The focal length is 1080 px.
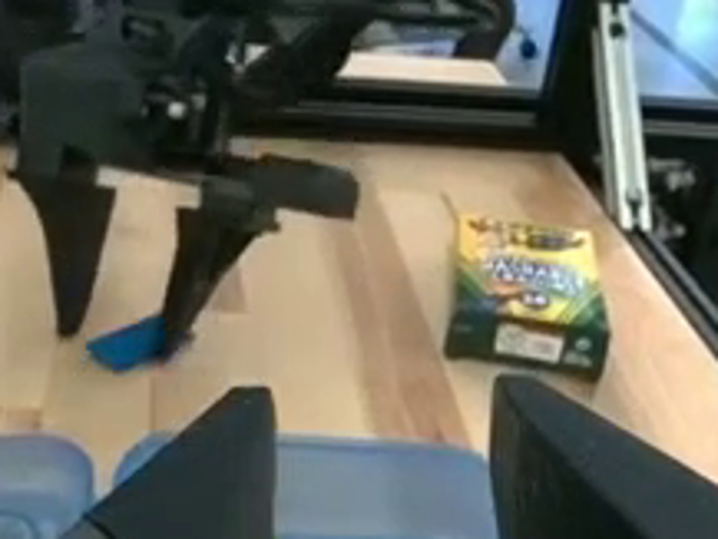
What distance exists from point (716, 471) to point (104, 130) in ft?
0.958

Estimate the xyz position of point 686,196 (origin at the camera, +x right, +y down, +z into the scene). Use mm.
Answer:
(234, -53, 792)

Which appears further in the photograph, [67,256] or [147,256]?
[147,256]

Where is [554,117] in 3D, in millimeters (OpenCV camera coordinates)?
(132, -105, 745)

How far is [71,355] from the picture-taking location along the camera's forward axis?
18.60 inches

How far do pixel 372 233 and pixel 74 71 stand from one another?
0.240 metres

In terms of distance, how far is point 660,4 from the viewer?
14.287ft

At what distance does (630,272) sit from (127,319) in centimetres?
28.5

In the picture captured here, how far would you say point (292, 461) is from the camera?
15.27 inches

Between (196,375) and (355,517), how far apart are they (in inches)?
4.51

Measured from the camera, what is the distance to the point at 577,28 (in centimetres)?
71.4

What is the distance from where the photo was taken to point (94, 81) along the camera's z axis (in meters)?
0.412

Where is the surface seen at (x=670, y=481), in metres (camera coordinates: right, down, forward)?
(0.023, 0.016, 0.083)

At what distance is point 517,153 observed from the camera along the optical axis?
0.749 metres

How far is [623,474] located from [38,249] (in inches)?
19.79

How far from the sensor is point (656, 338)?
1.815ft

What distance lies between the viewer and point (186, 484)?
8.0cm

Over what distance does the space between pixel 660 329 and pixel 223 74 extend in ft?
0.880

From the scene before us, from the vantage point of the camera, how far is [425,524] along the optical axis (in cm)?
39.7
